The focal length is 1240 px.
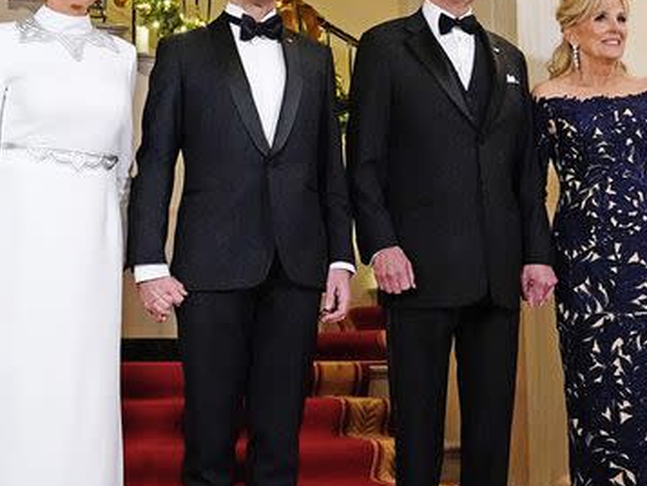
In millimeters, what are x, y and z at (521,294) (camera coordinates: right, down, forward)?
(546, 143, 3430)

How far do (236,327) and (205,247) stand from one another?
211mm

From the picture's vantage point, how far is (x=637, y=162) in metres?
3.63

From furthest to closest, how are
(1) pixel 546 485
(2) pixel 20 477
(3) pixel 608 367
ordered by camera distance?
(1) pixel 546 485 > (3) pixel 608 367 > (2) pixel 20 477

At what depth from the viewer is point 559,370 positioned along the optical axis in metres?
5.19

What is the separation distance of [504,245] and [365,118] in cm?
51

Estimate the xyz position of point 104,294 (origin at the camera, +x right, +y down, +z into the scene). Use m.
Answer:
(-0.54, 0.13, 3.09)

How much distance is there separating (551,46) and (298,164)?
2.46 metres

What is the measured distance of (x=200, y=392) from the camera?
3.06 meters

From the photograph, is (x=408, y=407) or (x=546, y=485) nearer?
(x=408, y=407)

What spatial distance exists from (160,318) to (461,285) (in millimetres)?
796

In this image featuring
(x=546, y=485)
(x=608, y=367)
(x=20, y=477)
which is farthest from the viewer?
(x=546, y=485)

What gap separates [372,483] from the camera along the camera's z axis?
5077 mm

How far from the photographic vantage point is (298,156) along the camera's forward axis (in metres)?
3.18

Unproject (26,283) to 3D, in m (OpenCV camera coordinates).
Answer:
(-0.72, 0.10, 3.00)

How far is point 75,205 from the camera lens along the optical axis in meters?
3.06

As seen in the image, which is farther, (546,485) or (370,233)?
(546,485)

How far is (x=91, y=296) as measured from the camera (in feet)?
10.0

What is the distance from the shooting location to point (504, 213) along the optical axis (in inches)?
133

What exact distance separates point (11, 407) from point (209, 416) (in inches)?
18.6

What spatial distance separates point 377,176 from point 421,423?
0.67 m

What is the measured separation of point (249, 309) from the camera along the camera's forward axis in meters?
3.11

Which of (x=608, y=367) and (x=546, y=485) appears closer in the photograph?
(x=608, y=367)
